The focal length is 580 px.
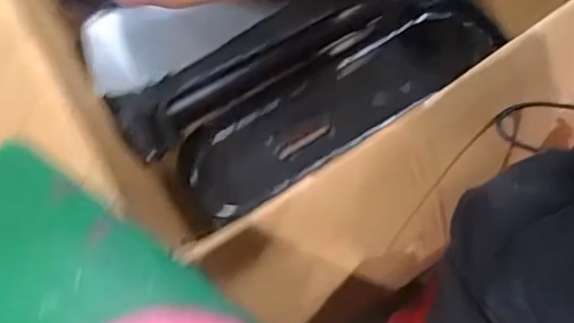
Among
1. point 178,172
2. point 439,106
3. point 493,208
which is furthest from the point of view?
point 178,172

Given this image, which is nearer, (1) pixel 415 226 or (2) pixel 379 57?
(1) pixel 415 226

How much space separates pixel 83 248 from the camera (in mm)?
286

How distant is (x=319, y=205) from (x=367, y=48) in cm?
39.2

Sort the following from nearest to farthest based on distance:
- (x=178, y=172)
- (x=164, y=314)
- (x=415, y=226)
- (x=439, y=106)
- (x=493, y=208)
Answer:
(x=164, y=314), (x=493, y=208), (x=439, y=106), (x=415, y=226), (x=178, y=172)

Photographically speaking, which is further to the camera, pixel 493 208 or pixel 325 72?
pixel 325 72

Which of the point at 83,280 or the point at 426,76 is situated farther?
the point at 426,76

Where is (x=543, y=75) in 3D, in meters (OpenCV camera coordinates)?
(0.273, -0.091, 0.593)

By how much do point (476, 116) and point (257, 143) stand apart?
34.2 cm

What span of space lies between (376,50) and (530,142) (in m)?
0.285

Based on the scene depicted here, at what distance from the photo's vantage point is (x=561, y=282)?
0.404 m

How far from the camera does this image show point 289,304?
1.869 feet

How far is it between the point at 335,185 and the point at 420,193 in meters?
0.108

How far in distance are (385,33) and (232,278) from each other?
1.570 ft

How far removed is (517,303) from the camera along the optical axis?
16.08 inches

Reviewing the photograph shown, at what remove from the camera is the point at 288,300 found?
1.858ft

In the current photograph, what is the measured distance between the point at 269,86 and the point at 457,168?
1.093 feet

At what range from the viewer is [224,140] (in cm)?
80.9

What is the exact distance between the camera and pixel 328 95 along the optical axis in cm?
86.5

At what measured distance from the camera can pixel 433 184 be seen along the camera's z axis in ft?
1.940

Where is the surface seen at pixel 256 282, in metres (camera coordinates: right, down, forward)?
(-0.025, 0.107, 0.537)

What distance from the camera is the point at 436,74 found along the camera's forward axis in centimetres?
87.6

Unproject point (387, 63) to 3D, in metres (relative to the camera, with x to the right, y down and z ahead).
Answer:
(0.154, -0.149, 0.869)
